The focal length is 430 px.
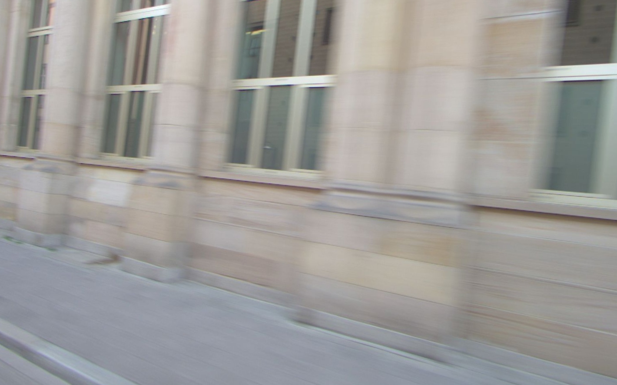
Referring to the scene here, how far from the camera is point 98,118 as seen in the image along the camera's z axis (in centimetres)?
771

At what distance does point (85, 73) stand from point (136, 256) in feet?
12.8

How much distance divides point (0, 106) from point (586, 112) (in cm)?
1066

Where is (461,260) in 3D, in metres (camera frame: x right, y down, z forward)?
(1.44, 0.62, 4.21)

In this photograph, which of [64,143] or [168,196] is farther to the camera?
[64,143]

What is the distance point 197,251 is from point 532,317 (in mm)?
4109

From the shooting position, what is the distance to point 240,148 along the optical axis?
20.7ft

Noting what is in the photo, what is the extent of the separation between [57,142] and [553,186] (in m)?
7.57

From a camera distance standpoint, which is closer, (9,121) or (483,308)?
(483,308)

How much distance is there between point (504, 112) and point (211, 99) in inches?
153

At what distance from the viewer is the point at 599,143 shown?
14.6ft

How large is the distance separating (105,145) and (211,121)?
2.86 m

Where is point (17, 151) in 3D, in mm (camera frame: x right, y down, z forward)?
(-6520, -891, 9052)

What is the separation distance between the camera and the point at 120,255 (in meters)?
6.71

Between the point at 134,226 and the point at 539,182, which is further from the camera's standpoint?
the point at 134,226

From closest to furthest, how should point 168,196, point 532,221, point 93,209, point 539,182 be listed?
1. point 532,221
2. point 539,182
3. point 168,196
4. point 93,209

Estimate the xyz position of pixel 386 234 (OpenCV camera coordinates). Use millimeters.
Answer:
(766, 404, 4394)

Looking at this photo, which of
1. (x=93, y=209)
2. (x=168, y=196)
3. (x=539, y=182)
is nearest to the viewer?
(x=539, y=182)

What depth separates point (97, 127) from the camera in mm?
7681

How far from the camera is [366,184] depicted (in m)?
4.65

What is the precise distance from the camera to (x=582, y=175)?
14.7 feet

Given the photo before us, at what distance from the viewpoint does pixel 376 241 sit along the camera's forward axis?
14.5ft

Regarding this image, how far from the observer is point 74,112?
7.52 metres
